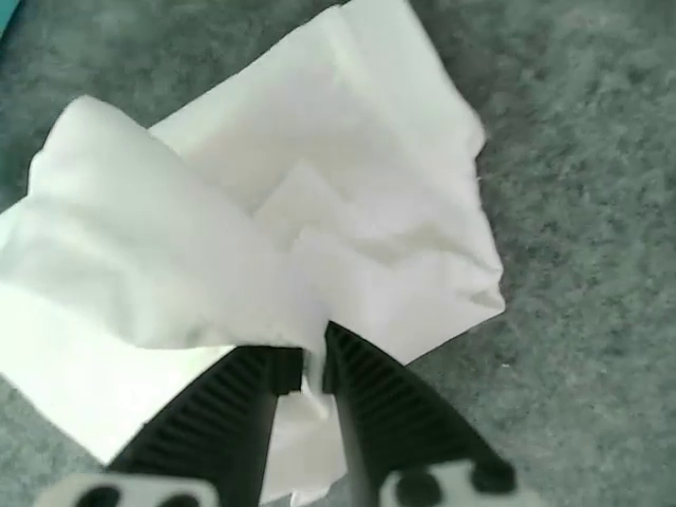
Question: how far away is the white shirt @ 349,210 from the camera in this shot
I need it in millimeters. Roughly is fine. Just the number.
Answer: 169

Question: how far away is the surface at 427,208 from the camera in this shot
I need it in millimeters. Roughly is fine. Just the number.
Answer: 170

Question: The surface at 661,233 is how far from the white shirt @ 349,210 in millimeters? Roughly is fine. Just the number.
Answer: 127

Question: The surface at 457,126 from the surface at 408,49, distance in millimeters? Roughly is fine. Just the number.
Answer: 31

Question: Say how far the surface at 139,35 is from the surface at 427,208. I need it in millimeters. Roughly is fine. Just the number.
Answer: 118

